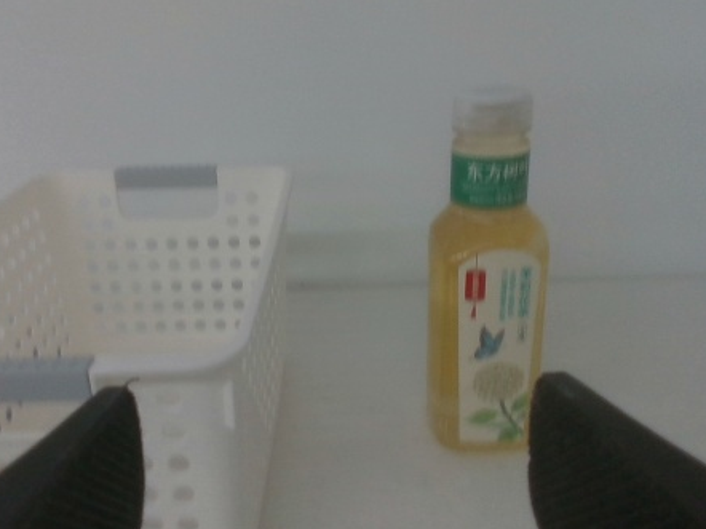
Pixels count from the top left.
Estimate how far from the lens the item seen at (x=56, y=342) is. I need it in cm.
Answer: 52.1 centimetres
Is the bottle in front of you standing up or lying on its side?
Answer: Standing upright
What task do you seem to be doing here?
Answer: Possibly putting the bottle in the basket
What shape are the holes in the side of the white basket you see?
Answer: The holes are small and round.
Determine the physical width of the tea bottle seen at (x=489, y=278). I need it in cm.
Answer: 6.1 centimetres
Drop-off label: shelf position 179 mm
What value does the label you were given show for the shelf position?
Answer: The label gives a shelf position of 179 mm.
